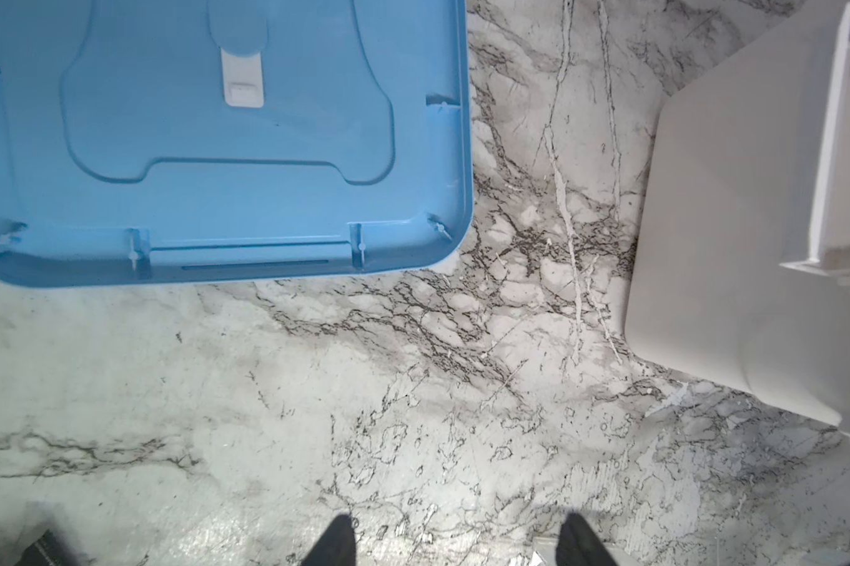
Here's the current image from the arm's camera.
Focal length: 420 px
**Question:** Suppose a camera move to centre the blue lid is too large. Which side of centre will the blue lid end up on, left or right?
**Answer:** right

**Question:** Gust hitting the blue lid on its outward-facing side: would it move right or left in the photo?
**Answer:** right

